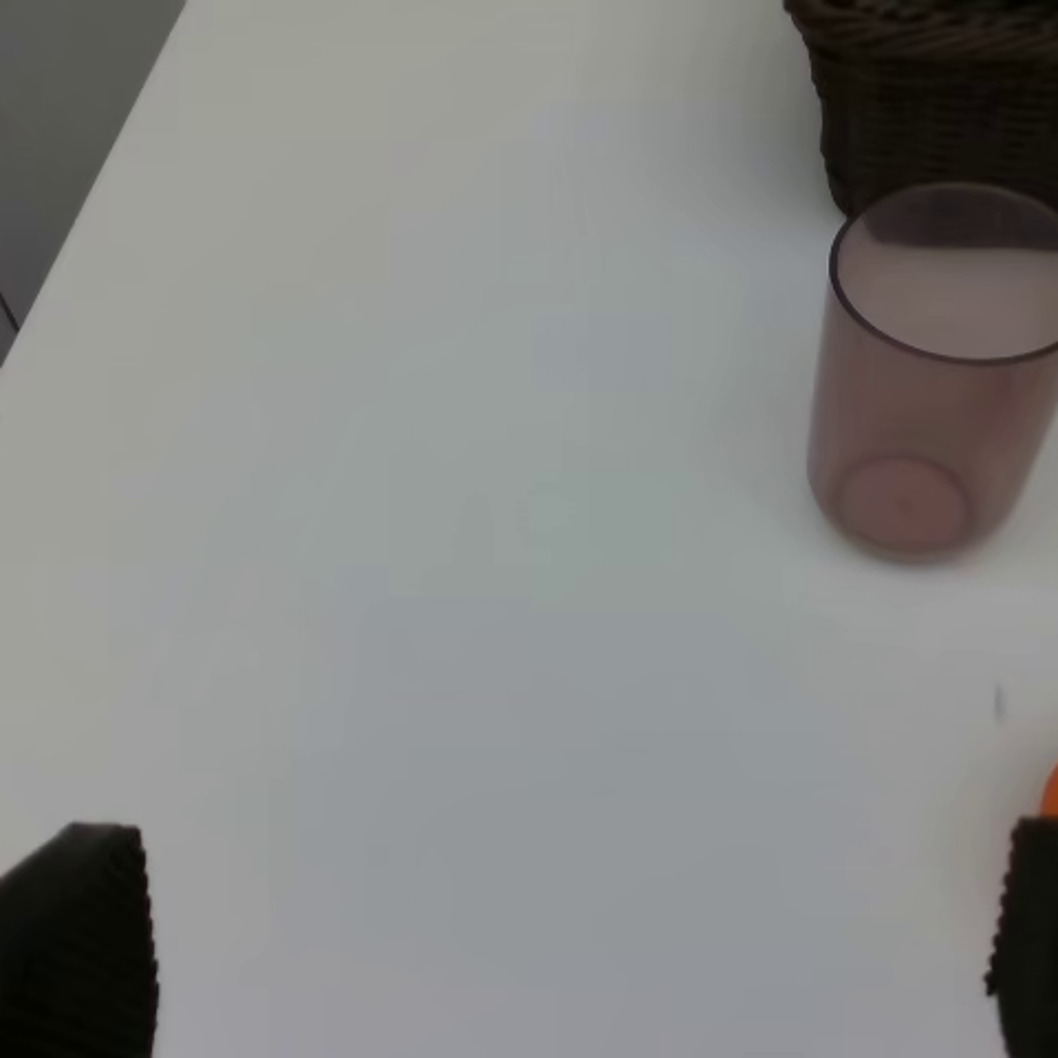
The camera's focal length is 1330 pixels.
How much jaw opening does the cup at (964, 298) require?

Best guess: 67 mm.

